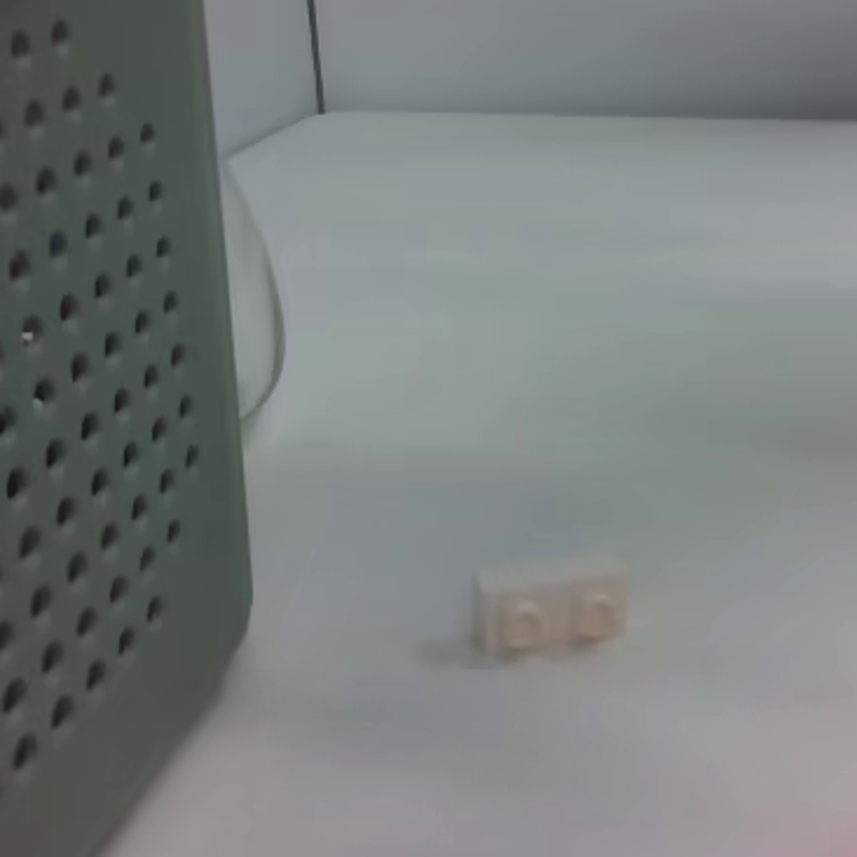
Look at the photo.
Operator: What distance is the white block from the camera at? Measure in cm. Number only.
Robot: 29.9
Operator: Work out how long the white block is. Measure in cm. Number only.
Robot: 3.3
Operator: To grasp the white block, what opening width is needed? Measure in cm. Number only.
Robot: 1.8
